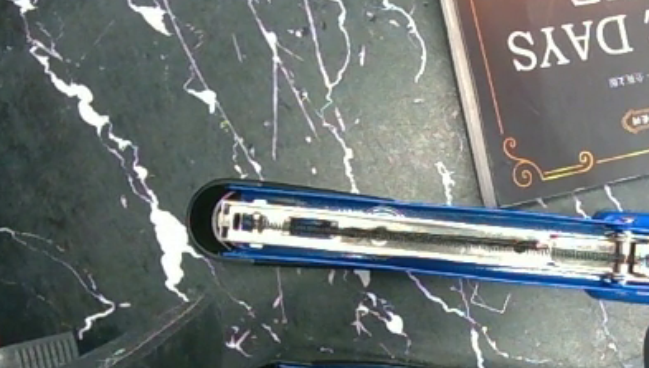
Input: Seen from the camera, which is farther off, point [606, 278] or point [390, 43]?
Output: point [390, 43]
Input: Hey, which is nearer the camera, point [271, 56] or point [517, 251]?
Output: point [517, 251]
Input: What's the 3D distance point [565, 56] to point [5, 94] in cm? Leave out the unit.
Output: 19.6
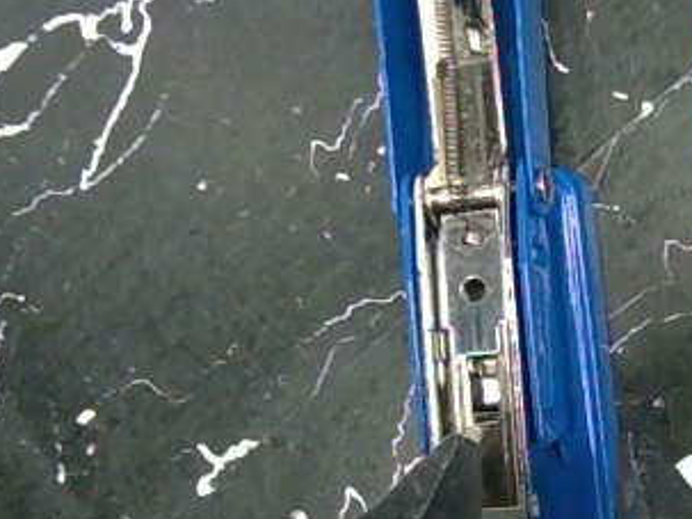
Input: Seen from the camera, which is farther off, point [129, 113] or point [681, 241]?
Output: point [129, 113]
Input: Hey, which is nearer the camera, point [446, 458] or point [256, 161]?
Output: point [446, 458]
Input: What's the 3D distance point [129, 113] to point [681, 241] in cm? Leave out the unit.
Output: 11.3
